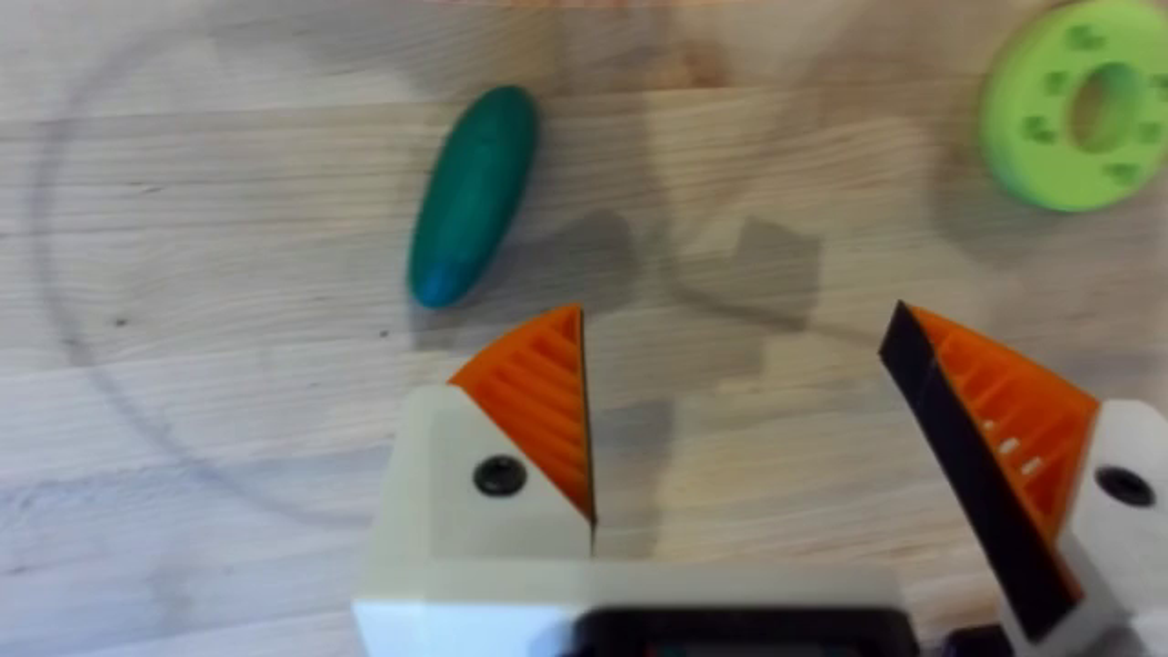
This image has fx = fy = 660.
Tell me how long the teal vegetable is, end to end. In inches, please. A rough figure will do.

3

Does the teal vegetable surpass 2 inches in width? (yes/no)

No

